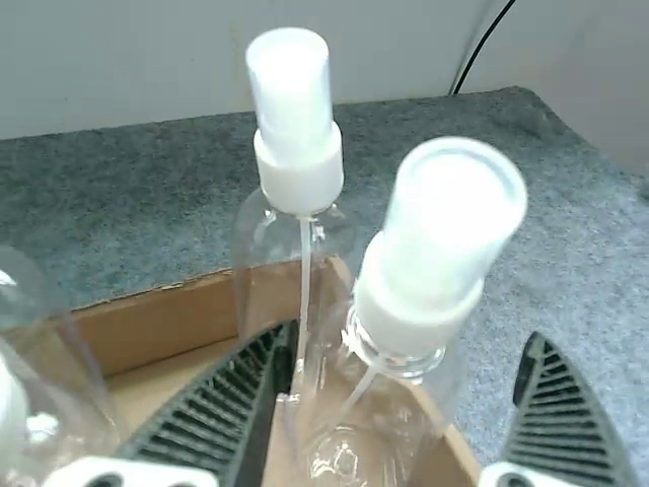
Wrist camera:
The spot at 144,16 has a depth from the camera of 28 cm.
The spot at 142,337 has a depth from the camera of 18 cm.
The spot at 550,360 has a depth from the camera of 10 cm.
The spot at 614,60 has a depth from the camera of 47 cm.
The spot at 229,275 has a depth from the camera of 19 cm.
